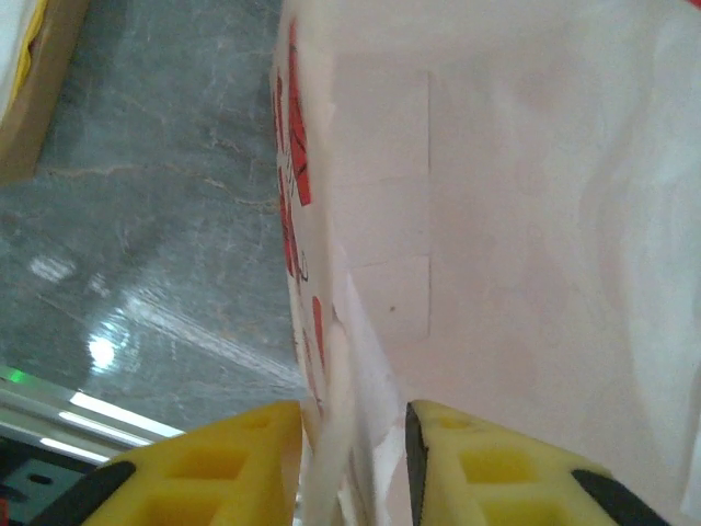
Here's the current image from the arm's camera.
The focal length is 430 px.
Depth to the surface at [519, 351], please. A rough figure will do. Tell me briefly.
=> Around 392 mm.
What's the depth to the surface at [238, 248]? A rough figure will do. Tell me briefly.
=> About 303 mm.
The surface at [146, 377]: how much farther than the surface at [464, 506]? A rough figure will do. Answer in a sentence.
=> The surface at [146, 377] is farther by 257 mm.
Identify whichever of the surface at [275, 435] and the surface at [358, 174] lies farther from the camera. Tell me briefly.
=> The surface at [358, 174], I'd say.
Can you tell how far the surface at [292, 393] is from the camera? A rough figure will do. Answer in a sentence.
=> The camera is 346 mm from the surface at [292, 393].
